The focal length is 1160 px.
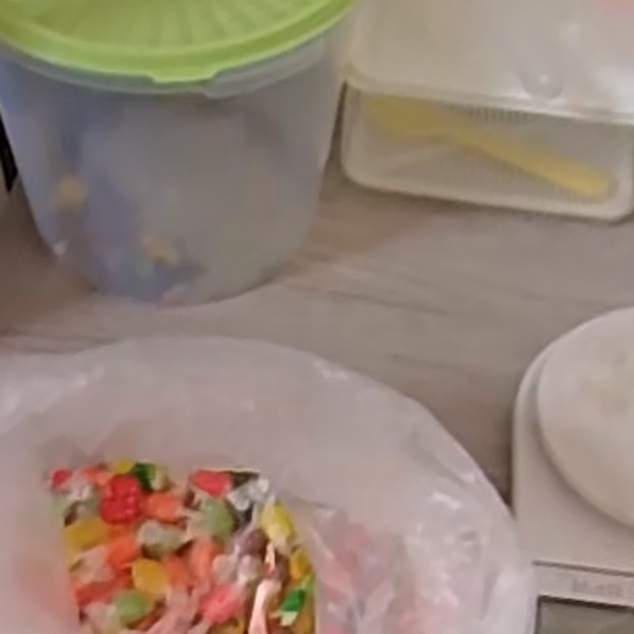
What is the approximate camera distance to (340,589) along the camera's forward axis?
0.499 meters

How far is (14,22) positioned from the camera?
521 millimetres

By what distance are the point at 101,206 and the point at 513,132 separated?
0.253 m

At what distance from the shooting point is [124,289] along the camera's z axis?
66.6cm

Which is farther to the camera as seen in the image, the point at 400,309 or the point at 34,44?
the point at 400,309

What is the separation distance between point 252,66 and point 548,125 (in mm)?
275

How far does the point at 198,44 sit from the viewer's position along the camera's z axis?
524mm

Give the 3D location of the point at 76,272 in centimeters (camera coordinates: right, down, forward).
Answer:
(-13.8, -2.6, 66.5)

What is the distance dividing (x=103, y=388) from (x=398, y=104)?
370 millimetres

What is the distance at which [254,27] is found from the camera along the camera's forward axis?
532 millimetres

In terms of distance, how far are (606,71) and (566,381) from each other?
178 millimetres

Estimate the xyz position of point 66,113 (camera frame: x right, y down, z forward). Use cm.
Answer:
(-15.0, -12.0, 70.1)

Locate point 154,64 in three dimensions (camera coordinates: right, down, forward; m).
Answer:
(-0.071, -0.108, 0.515)

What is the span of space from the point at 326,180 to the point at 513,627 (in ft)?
1.157

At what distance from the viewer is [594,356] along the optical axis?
0.609 m

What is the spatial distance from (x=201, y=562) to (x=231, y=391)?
135mm

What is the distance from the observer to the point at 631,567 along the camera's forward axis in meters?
0.550

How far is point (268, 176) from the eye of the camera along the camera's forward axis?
0.711m

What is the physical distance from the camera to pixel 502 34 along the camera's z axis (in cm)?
67.0

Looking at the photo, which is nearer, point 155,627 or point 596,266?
point 155,627
